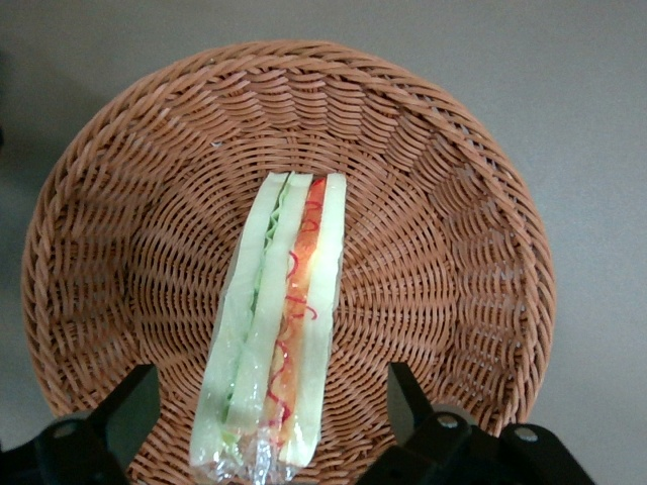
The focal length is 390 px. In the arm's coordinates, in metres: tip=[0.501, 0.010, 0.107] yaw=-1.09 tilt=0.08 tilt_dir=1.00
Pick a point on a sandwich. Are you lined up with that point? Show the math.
Sandwich: pixel (278, 333)
Spot straight below the gripper: (297, 373)
Error right in the picture ~ -0.008 m
Error up in the picture ~ 0.017 m
Picture right, in the arm's axes = (cos(yaw), sin(yaw)) = (cos(-1.09), sin(-1.09)) = (0.462, -0.887)
Picture up, in the arm's axes = (-sin(yaw), cos(yaw)) = (0.887, 0.462)
Move = error right * picture right + error up * picture up = -0.008 * (0.462, -0.887) + 0.017 * (0.887, 0.462) = (0.011, 0.015) m
New position = tip + move = (0.501, 0.010) + (0.011, 0.015) = (0.512, 0.025) m
Length of the move = sqrt(0.011**2 + 0.015**2) = 0.019 m
Lined up (within 0.02 m)? 0.019 < 0.02, so yes
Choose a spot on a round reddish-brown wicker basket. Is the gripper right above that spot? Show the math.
Round reddish-brown wicker basket: pixel (444, 253)
Spot straight below the gripper: (297, 373)
Error right in the picture ~ 0.084 m
Error up in the picture ~ 0.040 m
Picture right, in the arm's axes = (cos(yaw), sin(yaw)) = (cos(-1.09), sin(-1.09)) = (0.462, -0.887)
Picture up, in the arm's axes = (-sin(yaw), cos(yaw)) = (0.887, 0.462)
Move = error right * picture right + error up * picture up = 0.084 * (0.462, -0.887) + 0.040 * (0.887, 0.462) = (0.074, -0.056) m
New position = tip + move = (0.501, 0.010) + (0.074, -0.056) = (0.575, -0.046) m
Length of the move = sqrt(0.074**2 + (-0.056)**2) = 0.093 m
Lined up (within 0.02 m)? 0.093 >= 0.02, so no
